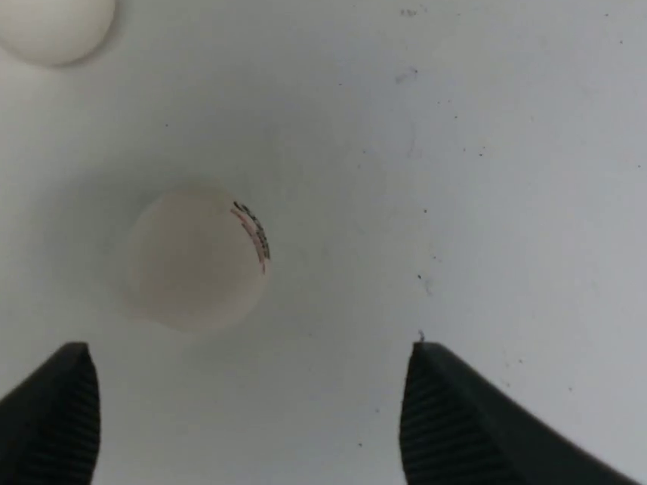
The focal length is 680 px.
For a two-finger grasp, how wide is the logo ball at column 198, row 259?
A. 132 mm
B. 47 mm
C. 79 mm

B

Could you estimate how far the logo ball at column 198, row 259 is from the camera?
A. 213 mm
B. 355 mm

A

